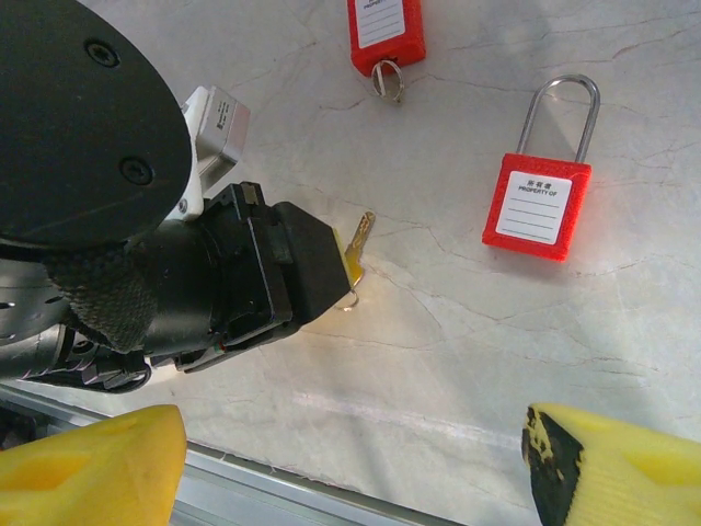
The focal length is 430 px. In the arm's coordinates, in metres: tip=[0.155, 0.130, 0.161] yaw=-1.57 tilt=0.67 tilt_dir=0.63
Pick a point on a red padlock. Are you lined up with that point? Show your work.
Red padlock: pixel (538, 207)
Spot straight below the gripper: (471, 345)
Error right in the picture ≈ 0.036 m
Error up in the picture ≈ 0.067 m
Picture right, in the arm's axes = (cos(yaw), sin(yaw)) = (cos(-1.57), sin(-1.57)) = (0.001, -1.000)
Picture up, in the arm's axes = (-sin(yaw), cos(yaw)) = (1.000, 0.001)
Move = error right × picture right + error up × picture up = 0.036 × (0.001, -1.000) + 0.067 × (1.000, 0.001) = (0.067, -0.036) m
Target = tip + move = (0.155, 0.130) + (0.067, -0.036) = (0.222, 0.094) m
Length of the move = √(0.067² + (-0.036)²) = 0.076 m
Lined up (within 0.02 m)? 0.076 ≥ 0.02, so no
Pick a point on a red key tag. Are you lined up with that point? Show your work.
Red key tag: pixel (383, 31)
Spot straight below the gripper: (471, 345)
Error right in the picture ≈ -0.036 m
Error up in the picture ≈ 0.170 m
Picture right, in the arm's axes = (cos(yaw), sin(yaw)) = (cos(-1.57), sin(-1.57)) = (0.001, -1.000)
Picture up, in the arm's axes = (-sin(yaw), cos(yaw)) = (1.000, 0.001)
Move = error right × picture right + error up × picture up = -0.036 × (0.001, -1.000) + 0.170 × (1.000, 0.001) = (0.170, 0.036) m
Target = tip + move = (0.155, 0.130) + (0.170, 0.036) = (0.325, 0.166) m
Length of the move = √(0.170² + 0.036²) = 0.174 m
Lined up (within 0.02 m)? 0.174 ≥ 0.02, so no
